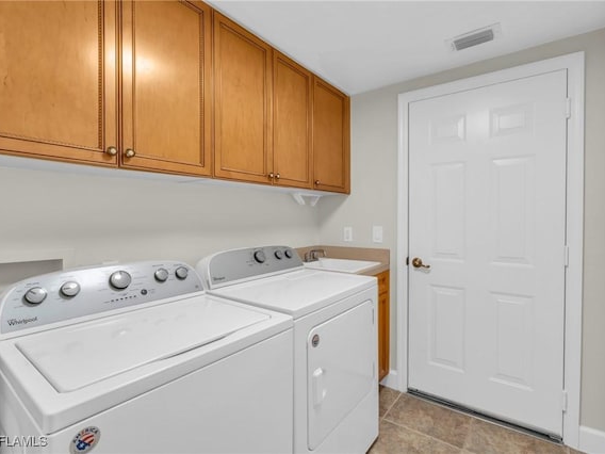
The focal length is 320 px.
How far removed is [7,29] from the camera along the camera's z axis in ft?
3.09

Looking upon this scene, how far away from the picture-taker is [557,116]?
1768 mm

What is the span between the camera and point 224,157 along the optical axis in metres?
1.55

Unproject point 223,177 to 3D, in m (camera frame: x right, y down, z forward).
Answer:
(-0.38, -0.24, 1.55)

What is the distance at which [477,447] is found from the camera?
5.78 feet

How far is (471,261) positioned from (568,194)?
25.5 inches

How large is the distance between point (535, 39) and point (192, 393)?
2394 millimetres

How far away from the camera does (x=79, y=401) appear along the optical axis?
64 centimetres

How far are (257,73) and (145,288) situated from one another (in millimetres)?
1219

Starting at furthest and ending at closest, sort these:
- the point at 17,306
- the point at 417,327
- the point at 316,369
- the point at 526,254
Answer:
the point at 417,327
the point at 526,254
the point at 316,369
the point at 17,306

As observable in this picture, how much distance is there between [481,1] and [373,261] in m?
1.68

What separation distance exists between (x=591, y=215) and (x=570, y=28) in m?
1.02

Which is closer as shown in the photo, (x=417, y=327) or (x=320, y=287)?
(x=320, y=287)

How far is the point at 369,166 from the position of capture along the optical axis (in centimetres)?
248

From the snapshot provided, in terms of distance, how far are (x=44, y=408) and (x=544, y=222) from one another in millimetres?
2274

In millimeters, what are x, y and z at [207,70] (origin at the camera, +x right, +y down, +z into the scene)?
(-432, -710, 1466)

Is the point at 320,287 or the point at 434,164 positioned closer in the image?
the point at 320,287

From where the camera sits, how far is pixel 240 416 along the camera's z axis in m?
0.95

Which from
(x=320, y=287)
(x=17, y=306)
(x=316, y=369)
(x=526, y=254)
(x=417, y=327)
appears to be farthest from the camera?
(x=417, y=327)

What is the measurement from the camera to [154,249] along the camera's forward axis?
5.33 feet

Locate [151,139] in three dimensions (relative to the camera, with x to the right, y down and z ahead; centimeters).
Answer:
(-59, -34, 127)

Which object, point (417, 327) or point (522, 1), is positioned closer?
point (522, 1)

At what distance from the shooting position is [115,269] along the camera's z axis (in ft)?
4.02
